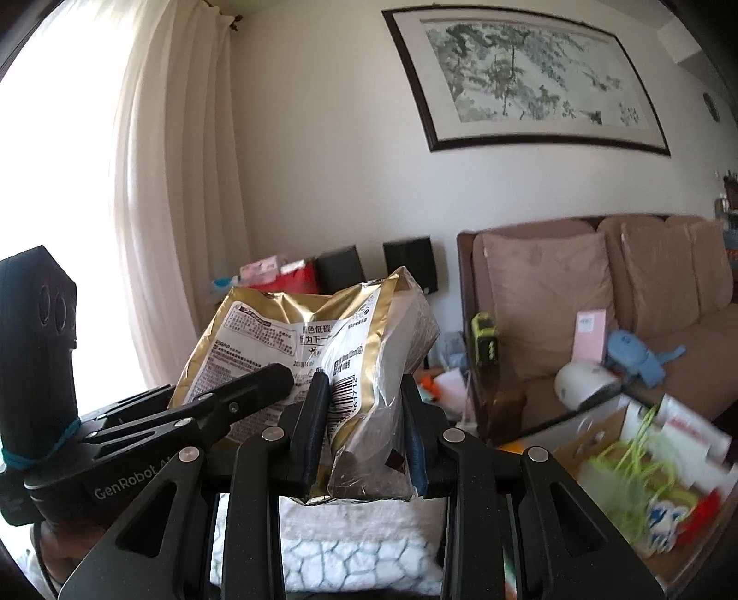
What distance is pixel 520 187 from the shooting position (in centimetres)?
104.5

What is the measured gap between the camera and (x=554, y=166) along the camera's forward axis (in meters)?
0.98

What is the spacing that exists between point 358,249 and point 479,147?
0.73 meters

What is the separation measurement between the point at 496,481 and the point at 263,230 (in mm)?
1383

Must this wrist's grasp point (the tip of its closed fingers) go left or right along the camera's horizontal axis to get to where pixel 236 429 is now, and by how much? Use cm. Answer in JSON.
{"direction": "left", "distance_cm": 6.2}

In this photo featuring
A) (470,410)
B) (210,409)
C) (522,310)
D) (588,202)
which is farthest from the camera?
(588,202)

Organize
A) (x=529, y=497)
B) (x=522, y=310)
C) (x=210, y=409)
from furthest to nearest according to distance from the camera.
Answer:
(x=522, y=310)
(x=210, y=409)
(x=529, y=497)

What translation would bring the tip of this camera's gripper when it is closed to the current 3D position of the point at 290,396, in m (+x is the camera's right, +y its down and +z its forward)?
(-0.037, 0.009, 0.006)

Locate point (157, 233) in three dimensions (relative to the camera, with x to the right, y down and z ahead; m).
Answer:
(-0.593, -0.213, 0.647)

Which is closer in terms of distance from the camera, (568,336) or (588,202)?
(568,336)

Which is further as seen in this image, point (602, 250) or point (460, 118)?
point (460, 118)

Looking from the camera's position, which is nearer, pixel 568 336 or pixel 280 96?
pixel 568 336

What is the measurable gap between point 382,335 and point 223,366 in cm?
9.3

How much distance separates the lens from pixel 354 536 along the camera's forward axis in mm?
256

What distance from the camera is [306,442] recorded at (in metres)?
0.08

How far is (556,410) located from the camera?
1.970ft

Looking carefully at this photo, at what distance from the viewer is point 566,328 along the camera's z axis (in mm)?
763

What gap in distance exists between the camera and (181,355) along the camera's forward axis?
0.71m

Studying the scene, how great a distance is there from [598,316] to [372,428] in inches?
37.24

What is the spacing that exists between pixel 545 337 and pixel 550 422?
589mm

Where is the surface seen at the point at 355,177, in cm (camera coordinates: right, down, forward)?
(-2.6, -57.0, 116.3)

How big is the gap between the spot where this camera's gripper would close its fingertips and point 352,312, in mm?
35

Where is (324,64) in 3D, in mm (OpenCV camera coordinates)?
(-185, -1212, 1030)

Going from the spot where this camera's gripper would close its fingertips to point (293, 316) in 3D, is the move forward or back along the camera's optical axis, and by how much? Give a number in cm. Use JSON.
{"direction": "forward", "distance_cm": 3.2}

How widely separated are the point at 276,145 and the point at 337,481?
142.6cm

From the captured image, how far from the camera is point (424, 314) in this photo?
4.59 inches

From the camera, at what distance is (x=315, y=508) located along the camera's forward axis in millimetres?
312
